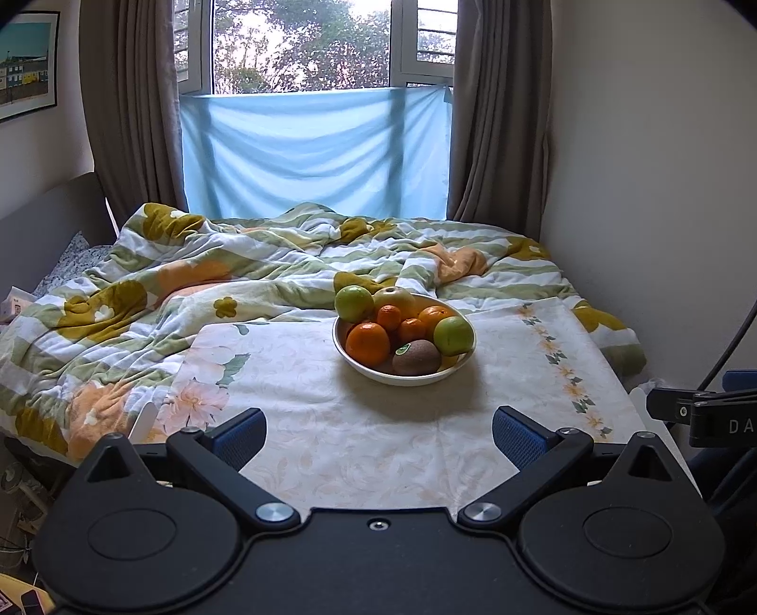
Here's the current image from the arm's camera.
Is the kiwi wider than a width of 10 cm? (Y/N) N
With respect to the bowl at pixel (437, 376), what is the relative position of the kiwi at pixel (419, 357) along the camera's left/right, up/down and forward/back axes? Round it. Left 2 cm, up 2 cm, forward 2 cm
